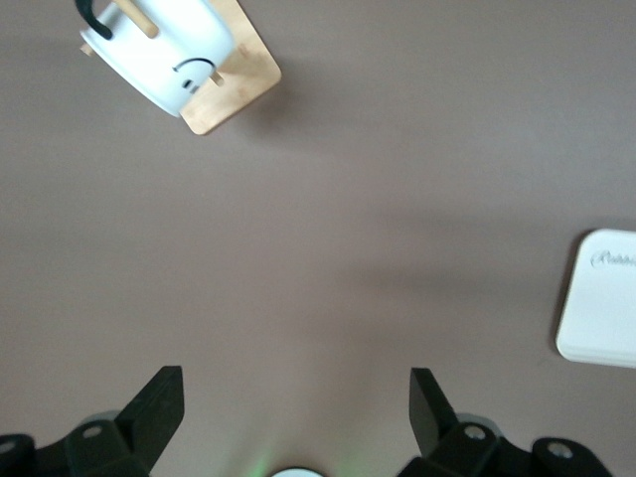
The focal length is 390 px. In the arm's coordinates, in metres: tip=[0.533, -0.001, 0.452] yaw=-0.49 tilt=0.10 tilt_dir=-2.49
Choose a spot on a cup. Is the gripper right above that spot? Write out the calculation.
Cup: pixel (166, 45)
Spot straight below the gripper: (326, 231)
Offset right in the image ~ -0.114 m
Offset up in the image ~ 0.192 m
Image right, in the arm's axes = (cos(yaw), sin(yaw)) = (cos(-0.49), sin(-0.49)) = (0.882, -0.471)
Image up, in the arm's axes = (-sin(yaw), cos(yaw)) = (0.471, 0.882)
Move = offset right * image right + offset up * image up = -0.114 * (0.882, -0.471) + 0.192 * (0.471, 0.882) = (-0.010, 0.223) m
Target = tip + move = (0.533, -0.001) + (-0.010, 0.223) = (0.523, 0.222) m
Distance to move = sqrt((-0.010)**2 + 0.223**2) = 0.223 m
Lined up (within 0.02 m)? 0.223 >= 0.02, so no
